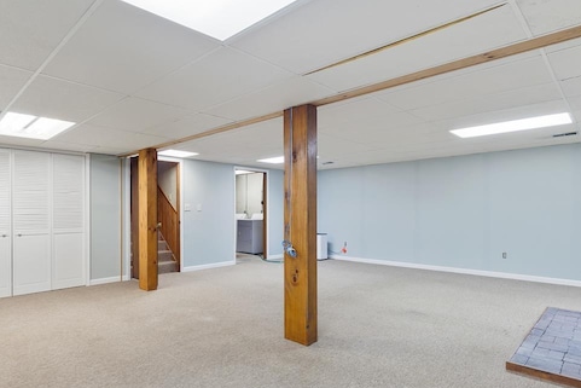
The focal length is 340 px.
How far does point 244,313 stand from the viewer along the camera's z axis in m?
3.98

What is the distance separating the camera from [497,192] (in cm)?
624

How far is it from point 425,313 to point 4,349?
4263 mm

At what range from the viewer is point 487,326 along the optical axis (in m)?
3.55

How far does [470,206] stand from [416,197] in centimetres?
103

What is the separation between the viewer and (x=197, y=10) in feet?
5.64

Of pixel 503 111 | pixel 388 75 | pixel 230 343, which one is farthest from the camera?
pixel 503 111

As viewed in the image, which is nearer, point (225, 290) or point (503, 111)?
point (503, 111)

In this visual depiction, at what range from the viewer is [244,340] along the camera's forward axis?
3.15 meters

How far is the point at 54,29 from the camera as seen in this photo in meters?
1.84

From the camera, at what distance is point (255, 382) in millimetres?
2365

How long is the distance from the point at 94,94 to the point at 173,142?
6.49ft

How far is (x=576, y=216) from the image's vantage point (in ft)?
18.1

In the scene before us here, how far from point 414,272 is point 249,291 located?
134 inches

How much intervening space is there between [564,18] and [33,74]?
128 inches

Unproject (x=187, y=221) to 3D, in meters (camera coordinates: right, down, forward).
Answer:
(-2.05, 0.57, 6.77)

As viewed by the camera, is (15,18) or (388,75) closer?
(15,18)

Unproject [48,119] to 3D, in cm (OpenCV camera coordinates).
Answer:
(-258, -79, 366)

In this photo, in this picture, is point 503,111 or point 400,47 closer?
point 400,47

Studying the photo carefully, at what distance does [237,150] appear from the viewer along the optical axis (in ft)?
19.3

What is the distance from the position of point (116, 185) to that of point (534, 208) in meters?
7.09

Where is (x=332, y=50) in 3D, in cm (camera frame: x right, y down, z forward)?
(25, -86, 216)

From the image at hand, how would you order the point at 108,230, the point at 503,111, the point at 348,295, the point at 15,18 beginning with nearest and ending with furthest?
1. the point at 15,18
2. the point at 503,111
3. the point at 348,295
4. the point at 108,230
